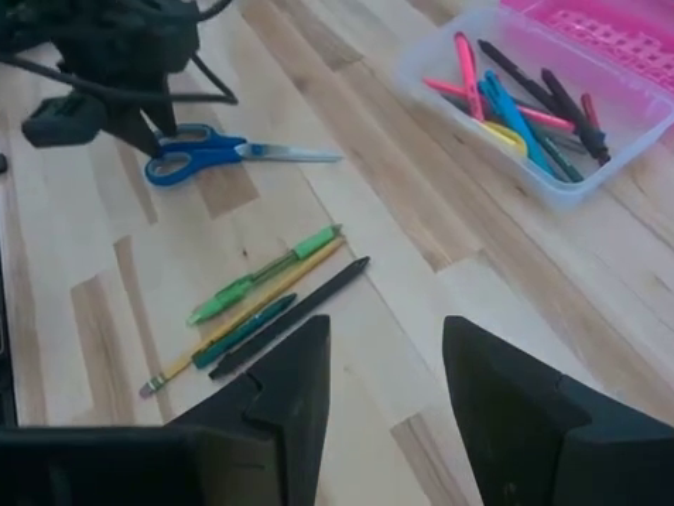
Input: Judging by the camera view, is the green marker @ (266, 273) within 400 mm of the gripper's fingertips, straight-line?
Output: yes
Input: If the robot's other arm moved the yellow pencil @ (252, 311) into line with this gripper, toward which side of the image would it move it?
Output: right
